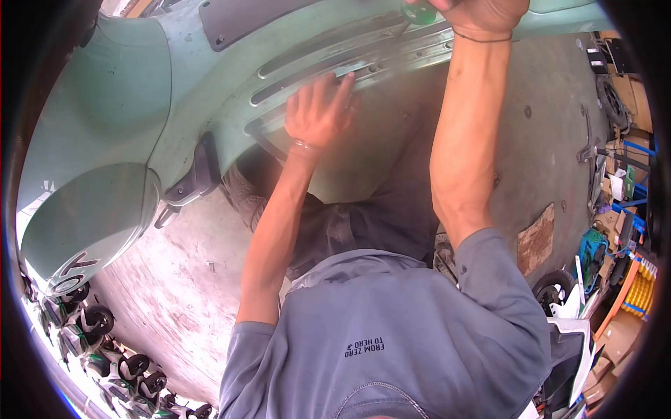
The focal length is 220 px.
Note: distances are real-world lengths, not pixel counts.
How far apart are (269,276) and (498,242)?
32.0 cm

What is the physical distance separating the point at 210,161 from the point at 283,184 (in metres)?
0.130

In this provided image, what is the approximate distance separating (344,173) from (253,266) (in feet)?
1.567

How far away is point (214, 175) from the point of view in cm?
30.9

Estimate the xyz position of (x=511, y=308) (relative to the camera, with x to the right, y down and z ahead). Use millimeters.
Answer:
(186, 106, 152)

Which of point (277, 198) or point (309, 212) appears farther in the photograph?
point (309, 212)

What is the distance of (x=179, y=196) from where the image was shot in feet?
1.036

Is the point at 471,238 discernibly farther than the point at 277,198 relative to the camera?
No

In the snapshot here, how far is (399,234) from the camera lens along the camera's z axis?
1.486 ft

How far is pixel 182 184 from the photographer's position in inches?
12.33

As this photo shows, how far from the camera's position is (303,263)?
46.8cm

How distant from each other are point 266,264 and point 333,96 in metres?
0.263

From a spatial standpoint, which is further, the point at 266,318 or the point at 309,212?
the point at 309,212

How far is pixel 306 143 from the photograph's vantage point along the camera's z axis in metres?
0.332

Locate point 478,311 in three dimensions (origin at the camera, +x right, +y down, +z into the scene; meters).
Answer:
(0.154, 0.112, 0.176)

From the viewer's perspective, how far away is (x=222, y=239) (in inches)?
31.26

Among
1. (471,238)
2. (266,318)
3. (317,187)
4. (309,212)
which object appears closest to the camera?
(471,238)

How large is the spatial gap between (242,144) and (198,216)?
24.23 inches

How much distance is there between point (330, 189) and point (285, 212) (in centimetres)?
41.2

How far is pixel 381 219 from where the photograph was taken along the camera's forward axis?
467mm

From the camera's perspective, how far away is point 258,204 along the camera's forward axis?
0.447m

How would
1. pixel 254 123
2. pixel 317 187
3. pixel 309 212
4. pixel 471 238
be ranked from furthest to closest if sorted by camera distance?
pixel 317 187 → pixel 309 212 → pixel 254 123 → pixel 471 238

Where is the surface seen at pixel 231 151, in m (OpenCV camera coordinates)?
(-0.169, -0.091, 0.311)
